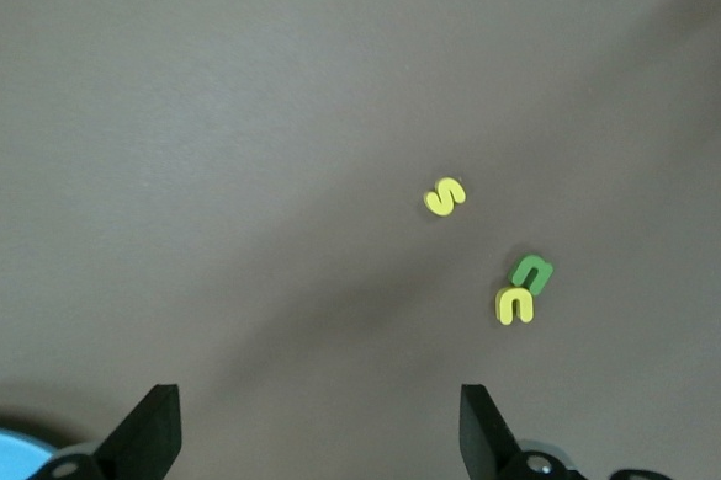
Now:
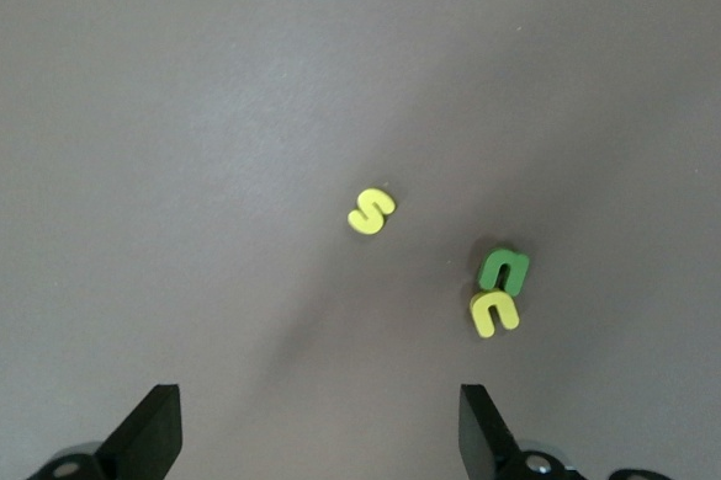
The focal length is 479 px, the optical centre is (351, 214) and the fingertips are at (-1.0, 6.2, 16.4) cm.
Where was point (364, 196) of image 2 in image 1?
[443, 182]
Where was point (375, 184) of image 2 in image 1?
[452, 175]
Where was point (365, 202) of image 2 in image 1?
[442, 188]
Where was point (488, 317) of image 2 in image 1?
[510, 308]
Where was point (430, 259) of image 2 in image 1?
[478, 249]
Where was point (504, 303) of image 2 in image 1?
[525, 299]
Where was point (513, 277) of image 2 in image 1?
[537, 280]
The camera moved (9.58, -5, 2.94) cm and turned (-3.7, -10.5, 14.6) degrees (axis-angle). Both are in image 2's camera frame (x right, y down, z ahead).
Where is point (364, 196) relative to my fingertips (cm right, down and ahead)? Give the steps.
Same point in image 1: (443, 182)
Lens distortion: small
With the camera's turn undone = (443, 182) rotated by (3.7, 10.5, -14.6) degrees = (523, 113)
Shift in x = 523 − 364 = 159 px
Pixels from centre = 523 − 351 = 172 px
Depth = (focal length × move right − pixels from centre × move ahead) ÷ shift = (479 × 9.58 − 172 × 2.94) ÷ 159 = (4588.82 − 505.68) ÷ 159 = 4083.14 ÷ 159 = 25.7 cm
Right of the camera = (x − centre x) × depth ÷ focal length = (364 − 351) × 25.7 ÷ 479 = 0.7 cm
Down from the camera = (y − centre y) × depth ÷ focal length = (196 − 214) × 25.7 ÷ 479 = -1.0 cm
Offset = (right, down, depth) − fingertips = (0.7, -1.0, 25.7) − (-1.0, 6.2, 16.4) = (1.7, -7.2, 9.3) cm
If I closed now, would that point be between the fingertips? no
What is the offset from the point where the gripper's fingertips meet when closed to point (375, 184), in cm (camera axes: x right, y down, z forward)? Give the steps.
Same point in image 1: (452, 175)
Lens distortion: small
With the camera's turn undone = (452, 175) rotated by (3.7, 10.5, -14.6) degrees = (531, 103)
Shift in x = 531 − 375 = 156 px
Pixels from centre = 531 − 351 = 180 px
Depth = (focal length × move right − pixels from centre × move ahead) ÷ shift = (479 × 9.58 − 180 × 2.94) ÷ 156 = (4588.82 − 529.2) ÷ 156 = 4059.62 ÷ 156 = 26.0 cm
Right of the camera = (x − centre x) × depth ÷ focal length = (375 − 351) × 26.0 ÷ 479 = 1.3 cm
Down from the camera = (y − centre y) × depth ÷ focal length = (184 − 214) × 26.0 ÷ 479 = -1.6 cm
Offset = (right, down, depth) − fingertips = (1.3, -1.6, 26.0) − (-1.0, 6.2, 16.4) = (2.3, -7.8, 9.6) cm
If I closed now, would that point be between the fingertips? no
